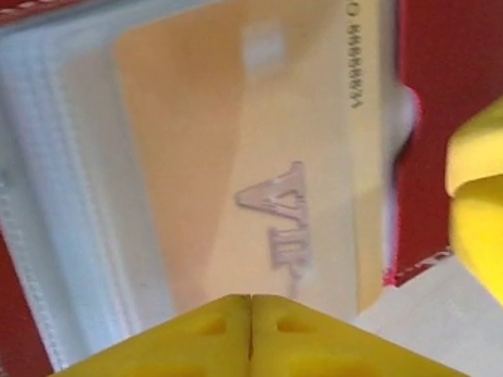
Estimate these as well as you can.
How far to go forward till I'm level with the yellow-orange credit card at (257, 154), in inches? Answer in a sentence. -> For the fingertips to be even with the yellow-orange credit card at (257, 154), the arm must advance 0.9 in.
